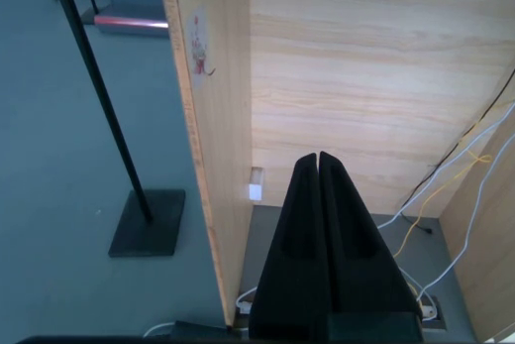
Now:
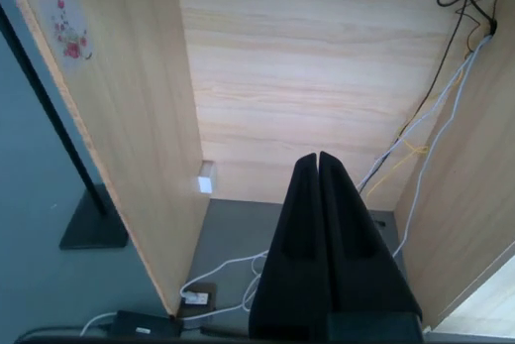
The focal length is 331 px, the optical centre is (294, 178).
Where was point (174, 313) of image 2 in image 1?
[231, 324]
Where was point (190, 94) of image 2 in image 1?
[251, 102]
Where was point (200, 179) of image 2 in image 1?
[251, 186]
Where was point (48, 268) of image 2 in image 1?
[99, 277]
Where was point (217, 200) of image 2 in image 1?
[263, 207]
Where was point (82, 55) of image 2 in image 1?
[205, 71]
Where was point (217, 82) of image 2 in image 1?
[278, 89]
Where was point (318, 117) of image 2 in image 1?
[376, 125]
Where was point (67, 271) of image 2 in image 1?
[119, 280]
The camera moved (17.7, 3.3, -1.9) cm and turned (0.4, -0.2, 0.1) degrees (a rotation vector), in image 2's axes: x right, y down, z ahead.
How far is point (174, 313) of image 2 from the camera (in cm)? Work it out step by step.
Same point in image 1: (231, 324)
Lens distortion: small
Corrected for the turn = (231, 324) rotated by (-0.4, 0.2, -0.1) degrees = (232, 327)
Parallax in x = 232 − 174 = 58 px
Pixels from centre = 232 − 294 = -62 px
Depth = (focal length × move right − pixels from centre × move ahead) / parallax = (331 × 17.7 − (-62) × (-1.9)) / 58 = (5858.7 − 117.8) / 58 = 5740.9 / 58 = 99.0 cm
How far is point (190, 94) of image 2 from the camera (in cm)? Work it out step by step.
Same point in image 1: (251, 102)
Lens distortion: small
Corrected for the turn = (251, 102) rotated by (-0.4, 0.2, -0.1) degrees = (252, 105)
Parallax in x = 252 − 190 = 62 px
Pixels from centre = 252 − 294 = -42 px
Depth = (focal length × move right − pixels from centre × move ahead) / parallax = (331 × 17.7 − (-42) × (-1.9)) / 62 = (5858.7 − 79.8) / 62 = 5778.9 / 62 = 93.2 cm
